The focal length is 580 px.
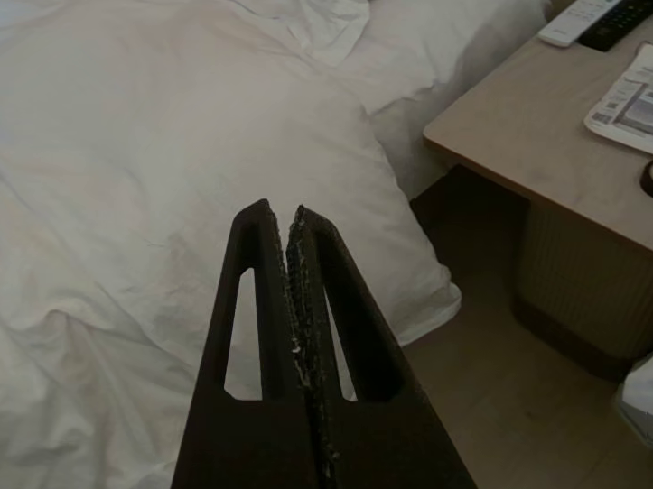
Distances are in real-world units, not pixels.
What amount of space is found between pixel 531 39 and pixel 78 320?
77.6 centimetres

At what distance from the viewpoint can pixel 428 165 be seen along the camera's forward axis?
37.38 inches

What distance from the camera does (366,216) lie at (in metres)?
0.752

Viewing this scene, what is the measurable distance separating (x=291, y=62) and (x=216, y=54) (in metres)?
0.104

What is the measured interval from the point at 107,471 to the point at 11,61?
2.051 feet

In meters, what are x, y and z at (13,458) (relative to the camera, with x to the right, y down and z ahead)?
(-0.362, 0.249, 0.627)

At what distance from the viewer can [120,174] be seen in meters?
0.688

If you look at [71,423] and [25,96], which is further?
[25,96]

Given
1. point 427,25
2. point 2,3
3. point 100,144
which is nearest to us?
point 100,144

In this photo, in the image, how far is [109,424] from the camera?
67.4 centimetres

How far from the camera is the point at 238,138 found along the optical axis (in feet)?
2.286

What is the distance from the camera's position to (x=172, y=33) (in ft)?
2.678

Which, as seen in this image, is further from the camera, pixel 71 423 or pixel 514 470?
pixel 514 470

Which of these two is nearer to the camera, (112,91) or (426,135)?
(112,91)

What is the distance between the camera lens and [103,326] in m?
0.646

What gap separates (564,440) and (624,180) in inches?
20.97

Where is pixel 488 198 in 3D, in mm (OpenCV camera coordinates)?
(360, -106, 1389)

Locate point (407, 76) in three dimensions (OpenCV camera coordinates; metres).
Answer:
(0.112, -0.241, 0.860)

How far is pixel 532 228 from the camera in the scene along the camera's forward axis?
100.9 cm

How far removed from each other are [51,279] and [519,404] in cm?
85.4

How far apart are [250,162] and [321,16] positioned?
1.021 ft

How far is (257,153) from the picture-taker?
699 mm

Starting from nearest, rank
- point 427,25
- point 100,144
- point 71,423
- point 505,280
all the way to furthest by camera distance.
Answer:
point 71,423 < point 100,144 < point 427,25 < point 505,280
